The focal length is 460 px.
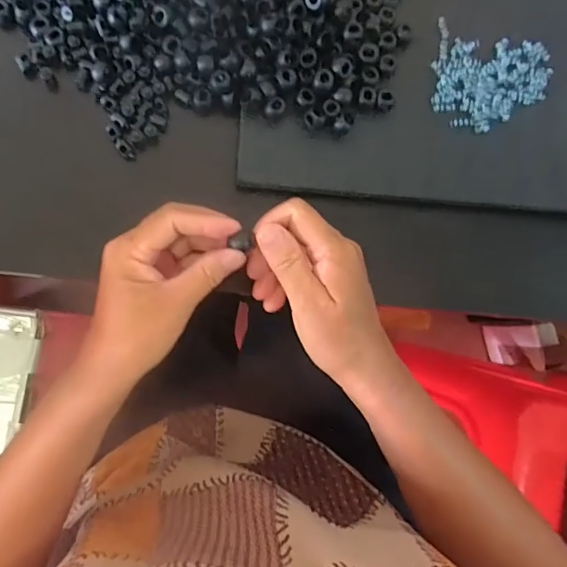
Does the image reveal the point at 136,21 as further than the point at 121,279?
Yes

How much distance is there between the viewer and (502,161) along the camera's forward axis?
1.308 feet

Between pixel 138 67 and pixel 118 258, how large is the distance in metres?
0.170

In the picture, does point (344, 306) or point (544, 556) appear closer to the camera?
point (344, 306)

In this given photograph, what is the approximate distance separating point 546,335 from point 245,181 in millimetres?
929

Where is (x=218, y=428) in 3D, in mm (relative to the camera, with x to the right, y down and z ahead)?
(-64, 132, 438)

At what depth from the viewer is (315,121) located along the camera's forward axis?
1.179 ft

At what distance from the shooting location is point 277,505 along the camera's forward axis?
0.313 meters

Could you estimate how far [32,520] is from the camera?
0.943 feet

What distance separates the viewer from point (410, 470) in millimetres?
333

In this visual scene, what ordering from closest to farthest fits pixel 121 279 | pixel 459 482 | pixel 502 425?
pixel 121 279 → pixel 459 482 → pixel 502 425

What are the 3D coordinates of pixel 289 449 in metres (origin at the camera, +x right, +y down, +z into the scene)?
(0.001, 0.141, 0.418)

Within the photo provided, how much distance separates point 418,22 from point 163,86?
0.226 metres

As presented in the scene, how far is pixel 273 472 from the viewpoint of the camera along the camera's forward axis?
39.0 cm

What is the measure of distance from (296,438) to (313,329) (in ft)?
0.564

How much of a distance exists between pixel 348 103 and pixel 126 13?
0.614ft

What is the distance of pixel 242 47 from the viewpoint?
14.03 inches

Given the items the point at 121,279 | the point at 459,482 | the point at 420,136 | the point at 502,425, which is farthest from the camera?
the point at 502,425

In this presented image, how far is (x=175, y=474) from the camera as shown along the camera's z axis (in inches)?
14.42

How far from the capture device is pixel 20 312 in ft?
1.958

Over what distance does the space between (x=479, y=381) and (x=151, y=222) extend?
0.699m

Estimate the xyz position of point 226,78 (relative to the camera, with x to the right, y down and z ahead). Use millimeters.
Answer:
(-46, -161, 346)

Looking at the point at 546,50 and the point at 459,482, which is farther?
the point at 546,50
